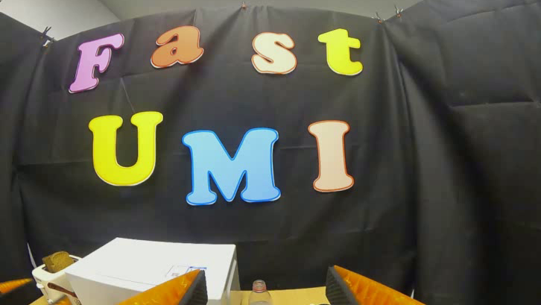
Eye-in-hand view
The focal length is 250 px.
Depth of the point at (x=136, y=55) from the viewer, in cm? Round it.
About 81 cm.
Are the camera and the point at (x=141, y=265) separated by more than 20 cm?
Yes.
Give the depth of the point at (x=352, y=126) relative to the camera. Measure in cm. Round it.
About 89 cm.
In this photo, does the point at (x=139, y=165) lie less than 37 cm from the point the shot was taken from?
No.
